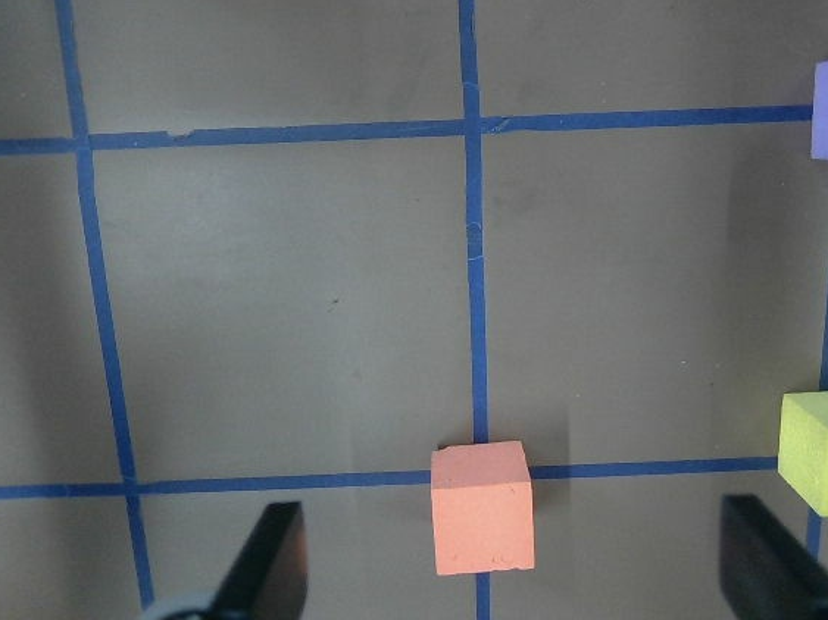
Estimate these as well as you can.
The distance separating the orange cube from the fingertips is 26.7 cm.
